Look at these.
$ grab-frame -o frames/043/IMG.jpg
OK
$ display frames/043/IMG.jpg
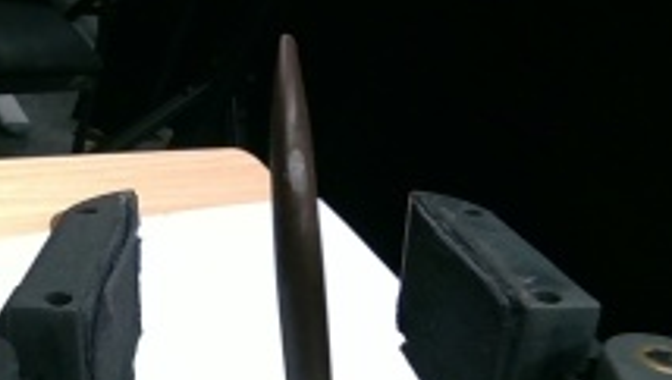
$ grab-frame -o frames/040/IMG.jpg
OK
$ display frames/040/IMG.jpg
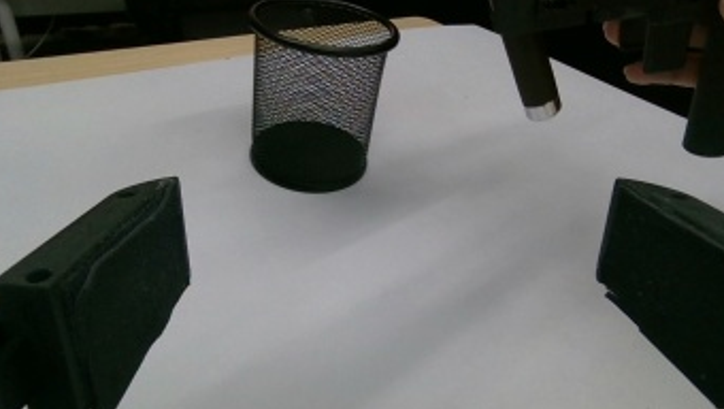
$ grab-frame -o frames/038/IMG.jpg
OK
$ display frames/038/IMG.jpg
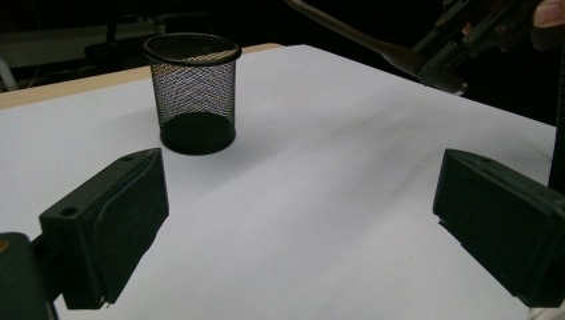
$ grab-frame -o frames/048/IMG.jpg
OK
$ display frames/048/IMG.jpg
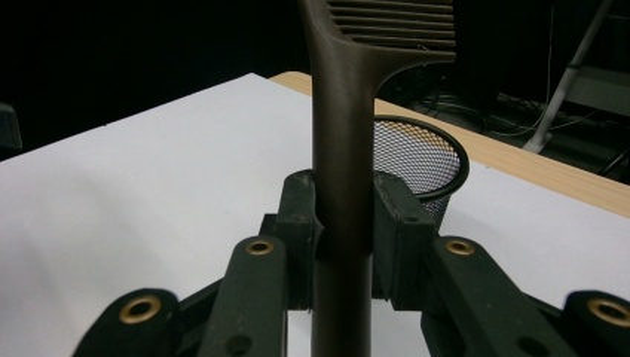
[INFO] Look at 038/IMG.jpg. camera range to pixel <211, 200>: 9.9 inches.
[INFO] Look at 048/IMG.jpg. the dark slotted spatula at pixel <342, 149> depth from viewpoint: 3.3 inches.
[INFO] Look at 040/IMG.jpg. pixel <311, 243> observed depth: 10.5 inches.
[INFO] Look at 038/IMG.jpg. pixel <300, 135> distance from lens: 13.9 inches.
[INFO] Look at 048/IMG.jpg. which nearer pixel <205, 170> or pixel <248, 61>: Pixel <205, 170>.
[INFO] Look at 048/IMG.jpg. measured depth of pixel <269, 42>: 45.6 inches.
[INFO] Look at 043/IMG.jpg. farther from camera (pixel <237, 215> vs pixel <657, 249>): Pixel <657, 249>.
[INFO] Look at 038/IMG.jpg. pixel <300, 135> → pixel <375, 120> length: 4.8 inches.
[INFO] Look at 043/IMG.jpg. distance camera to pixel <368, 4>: 53.8 inches.
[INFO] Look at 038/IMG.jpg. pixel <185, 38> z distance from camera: 11.9 inches.
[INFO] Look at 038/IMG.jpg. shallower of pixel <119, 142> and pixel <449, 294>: Pixel <449, 294>.
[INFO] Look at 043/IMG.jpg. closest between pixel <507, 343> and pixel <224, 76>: Pixel <507, 343>.
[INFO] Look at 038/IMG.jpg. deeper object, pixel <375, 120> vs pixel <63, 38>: Pixel <63, 38>.
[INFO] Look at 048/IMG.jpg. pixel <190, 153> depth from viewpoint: 14.5 inches.
